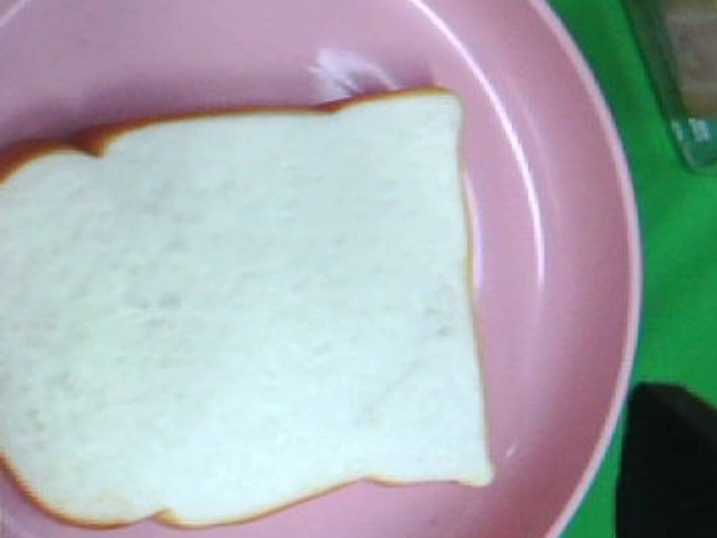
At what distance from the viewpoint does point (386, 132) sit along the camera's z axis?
254 millimetres

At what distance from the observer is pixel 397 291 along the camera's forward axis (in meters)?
0.257

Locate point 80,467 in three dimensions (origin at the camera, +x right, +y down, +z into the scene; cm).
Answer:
(-6.4, 4.6, 23.3)

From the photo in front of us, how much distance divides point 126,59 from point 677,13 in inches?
6.36

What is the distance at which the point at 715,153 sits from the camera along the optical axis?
31.5cm

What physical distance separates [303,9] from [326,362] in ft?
0.300

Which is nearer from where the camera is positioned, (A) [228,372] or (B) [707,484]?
(B) [707,484]

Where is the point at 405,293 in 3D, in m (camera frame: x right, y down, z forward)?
(0.012, 0.006, 0.258)

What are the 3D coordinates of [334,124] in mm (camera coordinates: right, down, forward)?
(-6, -36, 247)

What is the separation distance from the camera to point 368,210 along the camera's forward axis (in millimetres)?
251

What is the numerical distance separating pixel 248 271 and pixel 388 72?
0.070 m

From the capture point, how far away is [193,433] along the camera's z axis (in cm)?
24.0

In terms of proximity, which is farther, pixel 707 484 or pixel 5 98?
pixel 5 98

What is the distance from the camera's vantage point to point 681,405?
0.374 feet

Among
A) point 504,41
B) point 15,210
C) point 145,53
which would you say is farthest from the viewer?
point 504,41

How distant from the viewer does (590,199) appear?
28.2 cm

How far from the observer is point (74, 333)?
0.229m

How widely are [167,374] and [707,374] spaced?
0.186 metres

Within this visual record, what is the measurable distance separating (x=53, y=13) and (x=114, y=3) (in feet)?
0.049

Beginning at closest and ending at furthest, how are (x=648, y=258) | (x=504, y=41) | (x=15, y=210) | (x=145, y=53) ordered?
1. (x=15, y=210)
2. (x=145, y=53)
3. (x=504, y=41)
4. (x=648, y=258)

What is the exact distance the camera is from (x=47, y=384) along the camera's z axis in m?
0.228

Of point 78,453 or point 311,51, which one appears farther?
point 311,51

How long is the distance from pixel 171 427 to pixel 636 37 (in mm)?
187
